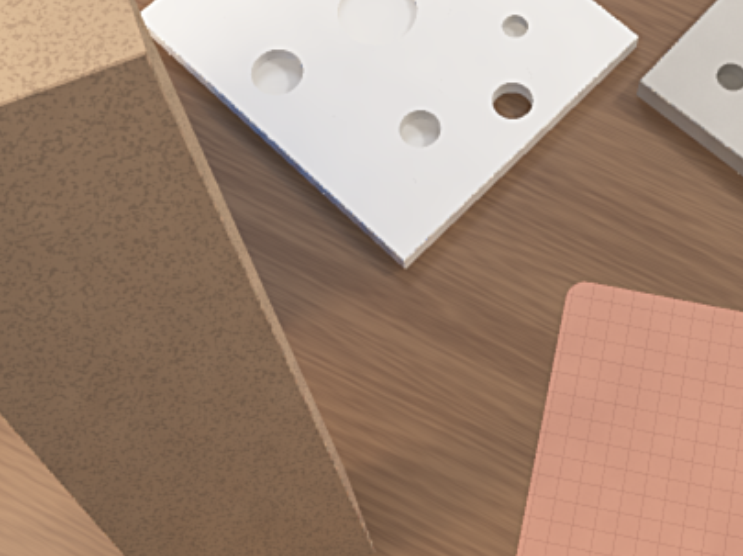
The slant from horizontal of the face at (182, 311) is 74 degrees.
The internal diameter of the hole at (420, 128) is 17 mm.
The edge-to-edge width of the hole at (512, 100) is 18 mm.
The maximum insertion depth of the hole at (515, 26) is 6 mm.
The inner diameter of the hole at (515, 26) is 11 mm.
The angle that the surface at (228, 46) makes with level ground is 0 degrees.
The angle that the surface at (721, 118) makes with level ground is 0 degrees.
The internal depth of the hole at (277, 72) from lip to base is 7 mm.
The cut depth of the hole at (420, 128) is 8 mm.
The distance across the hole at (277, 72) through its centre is 22 mm.
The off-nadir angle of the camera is 20 degrees.
